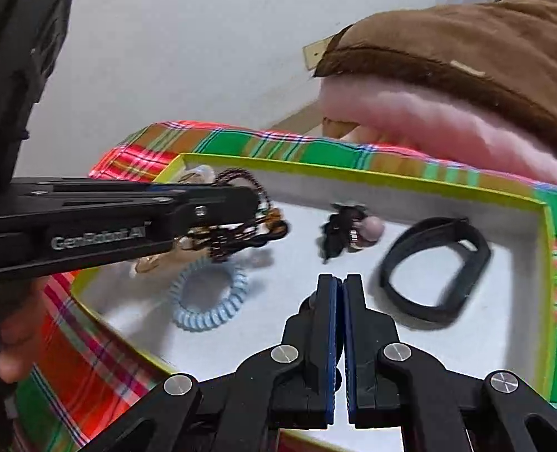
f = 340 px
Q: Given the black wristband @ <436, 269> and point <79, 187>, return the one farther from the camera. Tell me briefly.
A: The black wristband @ <436, 269> lies farther out.
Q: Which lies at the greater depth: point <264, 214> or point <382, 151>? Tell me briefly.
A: It would be point <382, 151>.
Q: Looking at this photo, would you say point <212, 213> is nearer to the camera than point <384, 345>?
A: No
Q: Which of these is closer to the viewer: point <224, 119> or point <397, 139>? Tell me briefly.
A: Point <397, 139>, it seems.
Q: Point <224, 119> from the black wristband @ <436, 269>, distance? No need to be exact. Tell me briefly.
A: Just about 940 millimetres.
